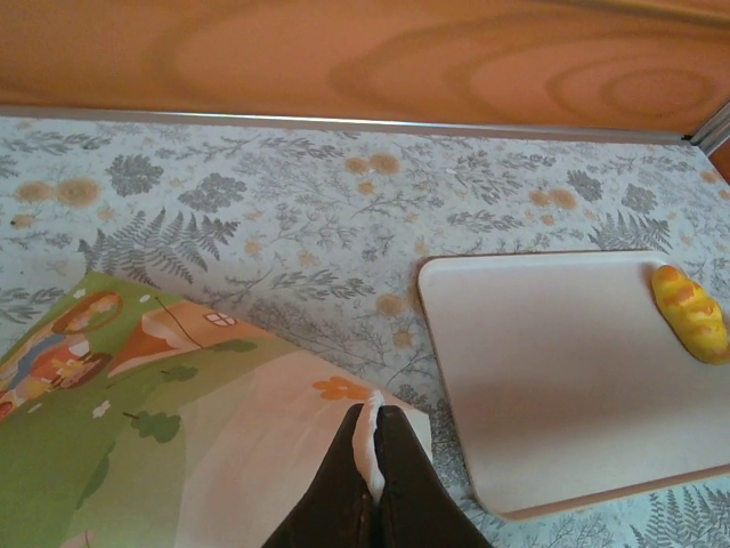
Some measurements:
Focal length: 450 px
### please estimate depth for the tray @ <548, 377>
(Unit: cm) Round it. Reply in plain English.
Around 47cm.

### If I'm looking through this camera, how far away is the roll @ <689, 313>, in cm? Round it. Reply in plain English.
Looks like 52cm.

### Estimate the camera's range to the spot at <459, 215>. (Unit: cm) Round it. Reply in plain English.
The camera is 57cm from the spot at <459, 215>.

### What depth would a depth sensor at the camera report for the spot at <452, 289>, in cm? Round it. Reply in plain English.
50cm, roughly.

